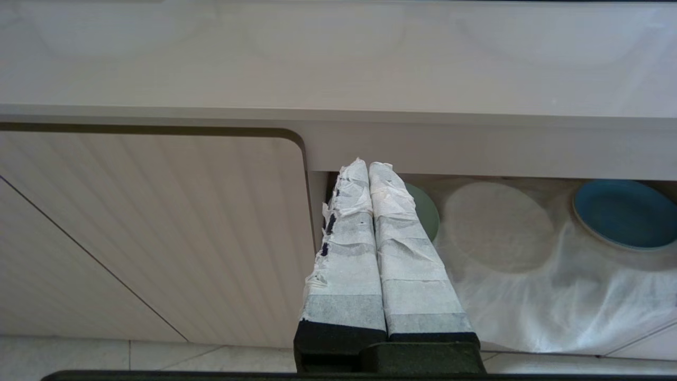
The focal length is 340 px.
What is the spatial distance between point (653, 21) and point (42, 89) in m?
0.738

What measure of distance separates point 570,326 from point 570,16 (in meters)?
0.593

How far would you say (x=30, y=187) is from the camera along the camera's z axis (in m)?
0.438

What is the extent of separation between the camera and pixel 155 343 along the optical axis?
1032 mm

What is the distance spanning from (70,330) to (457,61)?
3.860 ft

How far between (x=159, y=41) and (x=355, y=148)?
28.3cm

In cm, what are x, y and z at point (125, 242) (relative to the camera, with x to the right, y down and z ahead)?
(-33.6, 7.4, 53.7)

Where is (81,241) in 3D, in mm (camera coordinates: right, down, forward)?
(-411, 74, 541)

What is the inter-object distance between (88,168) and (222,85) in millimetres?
200

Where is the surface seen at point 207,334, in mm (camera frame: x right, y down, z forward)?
(-338, 360, 880)

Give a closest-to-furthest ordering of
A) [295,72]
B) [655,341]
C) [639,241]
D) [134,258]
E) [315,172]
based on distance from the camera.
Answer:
[295,72] → [315,172] → [134,258] → [639,241] → [655,341]

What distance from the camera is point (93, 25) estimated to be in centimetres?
44.9

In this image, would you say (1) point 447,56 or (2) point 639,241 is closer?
(1) point 447,56

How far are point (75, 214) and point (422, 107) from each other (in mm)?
490

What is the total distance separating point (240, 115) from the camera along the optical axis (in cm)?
33.9

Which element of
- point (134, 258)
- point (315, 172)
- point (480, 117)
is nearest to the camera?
point (480, 117)

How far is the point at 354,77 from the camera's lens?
36.4 cm

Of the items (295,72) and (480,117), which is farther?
(295,72)

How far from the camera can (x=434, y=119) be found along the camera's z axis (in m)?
0.332

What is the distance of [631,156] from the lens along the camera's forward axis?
1.193 ft

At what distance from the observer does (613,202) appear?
0.742m

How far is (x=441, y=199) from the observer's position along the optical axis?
30.73 inches

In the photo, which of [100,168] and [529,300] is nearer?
[100,168]
